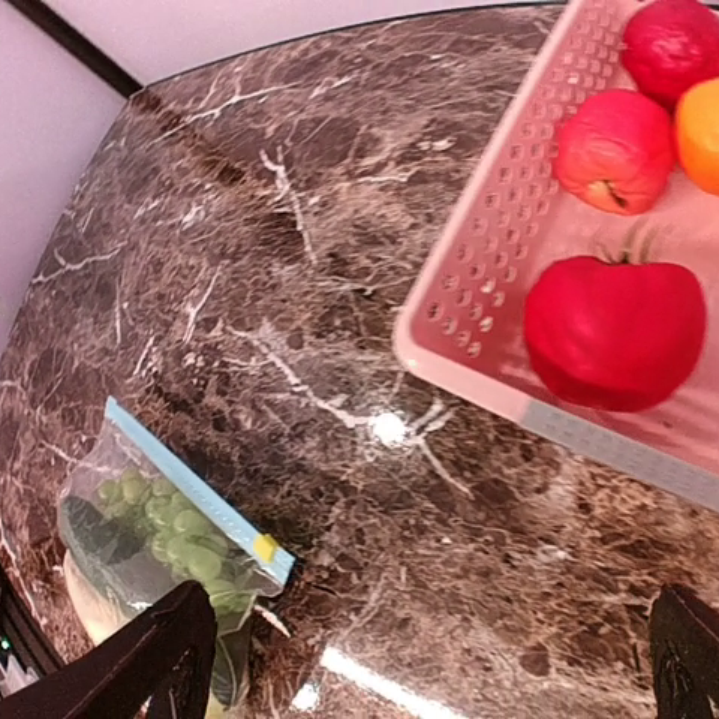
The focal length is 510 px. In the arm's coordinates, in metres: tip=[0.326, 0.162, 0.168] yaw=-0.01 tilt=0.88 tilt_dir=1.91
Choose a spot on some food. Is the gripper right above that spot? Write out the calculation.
Food: at (616, 150)
Spot straight below the gripper: (556, 573)
Gap right in the picture: about 0.058 m
Gap up in the picture: about 0.191 m
Picture right, in the arm's axes = (cos(yaw), sin(yaw)) = (cos(-0.01), sin(-0.01)) = (1.000, -0.010)
Picture up, in the arm's axes = (-sin(yaw), cos(yaw)) = (0.010, 1.000)
Move = gap right * picture right + gap up * picture up = 0.058 * (1.000, -0.010) + 0.191 * (0.010, 1.000) = (0.060, 0.190) m
Goal = tip + move = (0.326, 0.162) + (0.060, 0.190) = (0.386, 0.352) m
Length of the move = sqrt(0.060^2 + 0.190^2) = 0.199 m
Lined up (within 0.02 m)? 0.199 >= 0.02, so no
